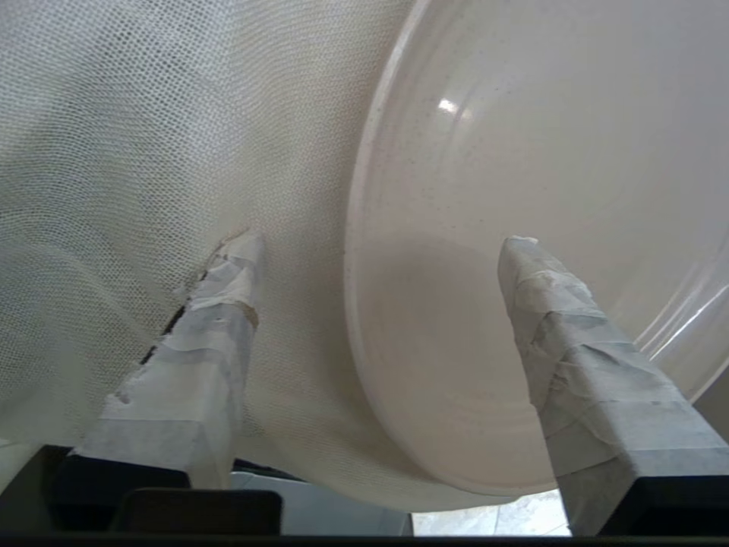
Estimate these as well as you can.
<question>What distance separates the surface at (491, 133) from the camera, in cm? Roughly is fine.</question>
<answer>about 15 centimeters</answer>
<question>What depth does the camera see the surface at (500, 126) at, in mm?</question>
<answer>about 154 millimeters</answer>
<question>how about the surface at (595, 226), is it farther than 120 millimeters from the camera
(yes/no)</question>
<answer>yes</answer>
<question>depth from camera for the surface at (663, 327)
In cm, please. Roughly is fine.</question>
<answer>about 21 centimeters</answer>
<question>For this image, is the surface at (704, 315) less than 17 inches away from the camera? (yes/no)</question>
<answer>yes</answer>
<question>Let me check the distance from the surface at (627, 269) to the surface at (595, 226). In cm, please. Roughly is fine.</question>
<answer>about 3 centimeters</answer>
